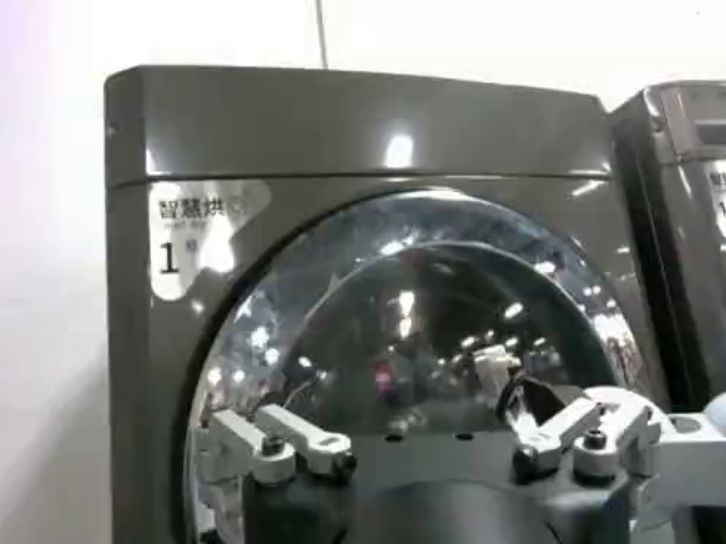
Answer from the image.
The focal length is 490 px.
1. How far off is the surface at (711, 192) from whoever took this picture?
Looks like 689 millimetres.
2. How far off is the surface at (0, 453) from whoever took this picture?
Looks like 981 millimetres.
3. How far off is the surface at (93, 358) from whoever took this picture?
Looks like 1045 millimetres.
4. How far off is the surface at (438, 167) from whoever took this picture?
Looks like 577 millimetres.
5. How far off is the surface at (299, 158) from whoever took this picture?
Looks like 527 millimetres.
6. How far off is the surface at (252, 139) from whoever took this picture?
Looks like 517 millimetres.
